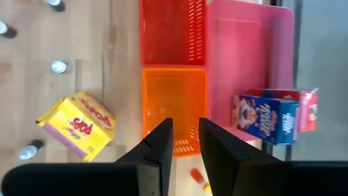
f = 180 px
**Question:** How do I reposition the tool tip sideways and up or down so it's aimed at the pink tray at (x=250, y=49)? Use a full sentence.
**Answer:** Pointing the fingers straight at the pink tray at (x=250, y=49) calls for a shift of 162 mm right and 18 mm up.

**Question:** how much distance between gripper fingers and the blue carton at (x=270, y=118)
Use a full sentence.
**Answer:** From the end effector fingertips to the blue carton at (x=270, y=118) it is 241 mm.

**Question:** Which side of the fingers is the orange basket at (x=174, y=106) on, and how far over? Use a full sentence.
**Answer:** In the left-right direction, the orange basket at (x=174, y=106) is displaced from the claw by 10 mm left.

